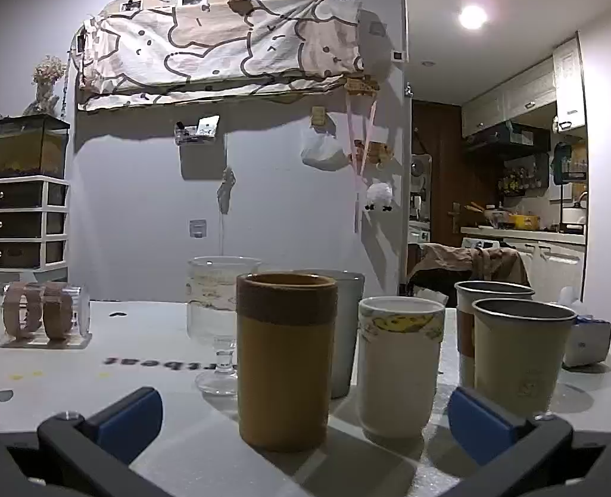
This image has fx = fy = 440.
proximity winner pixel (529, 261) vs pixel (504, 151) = pixel (529, 261)
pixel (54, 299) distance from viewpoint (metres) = 0.5
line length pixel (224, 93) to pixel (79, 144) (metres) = 0.5
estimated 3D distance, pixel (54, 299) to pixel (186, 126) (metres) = 1.0
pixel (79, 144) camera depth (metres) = 1.3
